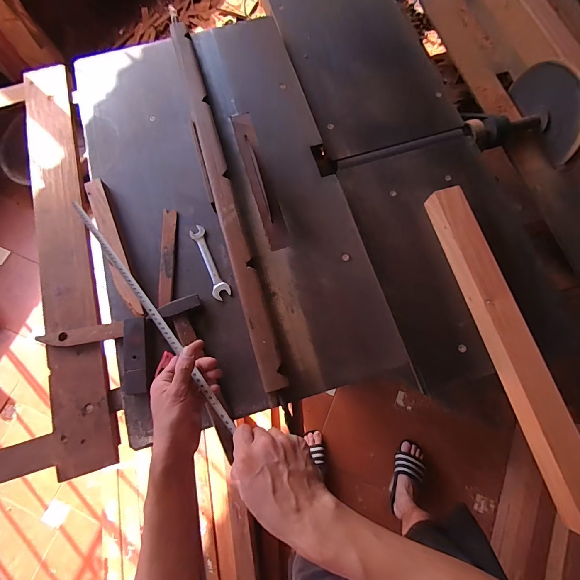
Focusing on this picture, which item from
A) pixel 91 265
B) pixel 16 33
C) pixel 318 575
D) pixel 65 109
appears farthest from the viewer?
pixel 16 33

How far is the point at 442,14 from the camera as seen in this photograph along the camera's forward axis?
887mm

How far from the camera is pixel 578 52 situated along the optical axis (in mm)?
766

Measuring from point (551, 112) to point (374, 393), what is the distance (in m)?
1.02

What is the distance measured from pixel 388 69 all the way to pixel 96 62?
0.70 metres

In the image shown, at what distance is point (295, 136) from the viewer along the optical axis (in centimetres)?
67.8

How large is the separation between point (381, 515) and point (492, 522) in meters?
0.40

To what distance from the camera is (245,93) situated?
74.3 cm

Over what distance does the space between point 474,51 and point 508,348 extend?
0.79 metres

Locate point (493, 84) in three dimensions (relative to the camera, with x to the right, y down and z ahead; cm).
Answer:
(50.9, -51.5, 81.1)

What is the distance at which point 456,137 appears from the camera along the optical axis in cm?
70.6

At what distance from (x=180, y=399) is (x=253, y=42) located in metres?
0.82

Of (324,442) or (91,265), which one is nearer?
(91,265)

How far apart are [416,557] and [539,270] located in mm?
610

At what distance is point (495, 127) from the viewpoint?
0.75 meters

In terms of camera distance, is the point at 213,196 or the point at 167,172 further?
the point at 167,172

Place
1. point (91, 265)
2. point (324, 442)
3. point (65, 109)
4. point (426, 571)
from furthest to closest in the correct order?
point (324, 442) > point (65, 109) > point (91, 265) > point (426, 571)

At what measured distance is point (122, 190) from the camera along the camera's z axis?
660mm

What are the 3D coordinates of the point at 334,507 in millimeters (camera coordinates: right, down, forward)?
(44, 214, 319)

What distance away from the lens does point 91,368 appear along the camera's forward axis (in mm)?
571

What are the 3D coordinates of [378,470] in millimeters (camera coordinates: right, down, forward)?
(338, 689, 1235)

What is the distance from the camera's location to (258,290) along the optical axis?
1.849 feet

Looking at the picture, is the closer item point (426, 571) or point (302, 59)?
point (426, 571)
